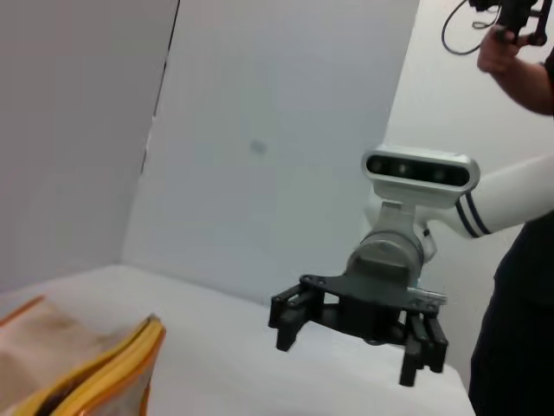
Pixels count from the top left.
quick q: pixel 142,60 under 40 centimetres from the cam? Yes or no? no
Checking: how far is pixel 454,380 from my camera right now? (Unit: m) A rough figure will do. around 0.77 metres
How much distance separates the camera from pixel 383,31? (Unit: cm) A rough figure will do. around 86 centimetres
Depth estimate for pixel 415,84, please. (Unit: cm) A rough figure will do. around 171 centimetres
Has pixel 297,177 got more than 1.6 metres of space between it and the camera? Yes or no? no
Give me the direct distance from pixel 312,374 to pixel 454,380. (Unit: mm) around 247 millimetres
